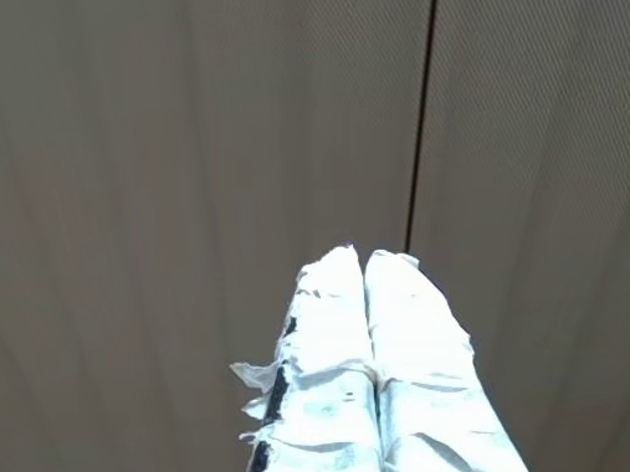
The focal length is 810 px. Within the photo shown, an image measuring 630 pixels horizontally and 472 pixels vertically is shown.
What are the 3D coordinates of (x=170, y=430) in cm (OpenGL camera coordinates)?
(-9.8, -13.2, -54.0)

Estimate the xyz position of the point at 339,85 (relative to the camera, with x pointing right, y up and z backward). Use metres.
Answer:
(0.010, 0.062, -0.348)

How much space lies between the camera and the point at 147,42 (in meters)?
0.337

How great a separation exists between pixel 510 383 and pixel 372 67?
0.238m

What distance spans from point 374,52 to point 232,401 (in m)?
0.266

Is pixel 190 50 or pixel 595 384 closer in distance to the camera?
pixel 190 50

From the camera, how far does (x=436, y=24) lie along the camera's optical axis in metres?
0.328

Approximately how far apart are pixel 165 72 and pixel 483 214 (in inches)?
6.36

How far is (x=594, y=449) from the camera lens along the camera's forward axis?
1.775 ft

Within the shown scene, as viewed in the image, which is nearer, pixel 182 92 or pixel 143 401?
pixel 182 92

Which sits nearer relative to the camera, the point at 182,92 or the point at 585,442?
the point at 182,92

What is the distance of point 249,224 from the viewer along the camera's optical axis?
405 millimetres

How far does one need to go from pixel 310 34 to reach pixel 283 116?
4.0 centimetres

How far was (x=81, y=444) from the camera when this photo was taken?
0.558 metres

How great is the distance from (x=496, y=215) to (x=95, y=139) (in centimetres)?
19.1

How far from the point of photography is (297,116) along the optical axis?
0.359 metres

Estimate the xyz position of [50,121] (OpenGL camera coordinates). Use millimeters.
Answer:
(-117, 50, -365)

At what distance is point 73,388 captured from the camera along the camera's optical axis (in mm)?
511

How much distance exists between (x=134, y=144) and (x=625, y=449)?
1.257 feet

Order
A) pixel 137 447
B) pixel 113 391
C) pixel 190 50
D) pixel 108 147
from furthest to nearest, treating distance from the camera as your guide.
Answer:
pixel 137 447, pixel 113 391, pixel 108 147, pixel 190 50

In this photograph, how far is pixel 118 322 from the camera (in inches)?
18.18

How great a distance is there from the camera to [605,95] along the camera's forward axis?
0.348 meters

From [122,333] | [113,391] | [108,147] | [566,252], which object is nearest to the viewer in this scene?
[108,147]
